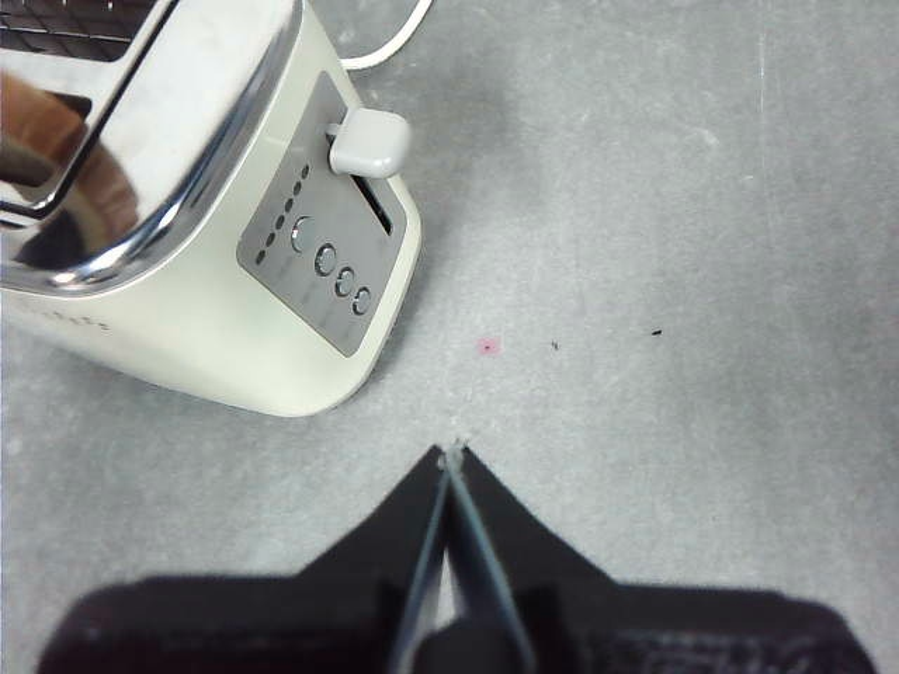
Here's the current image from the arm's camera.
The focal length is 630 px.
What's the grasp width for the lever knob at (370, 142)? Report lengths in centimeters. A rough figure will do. about 3 centimeters
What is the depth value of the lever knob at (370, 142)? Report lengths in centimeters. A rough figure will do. about 24 centimeters
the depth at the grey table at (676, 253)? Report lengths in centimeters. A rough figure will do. about 34 centimeters
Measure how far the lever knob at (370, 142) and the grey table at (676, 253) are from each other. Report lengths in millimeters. about 184 millimeters
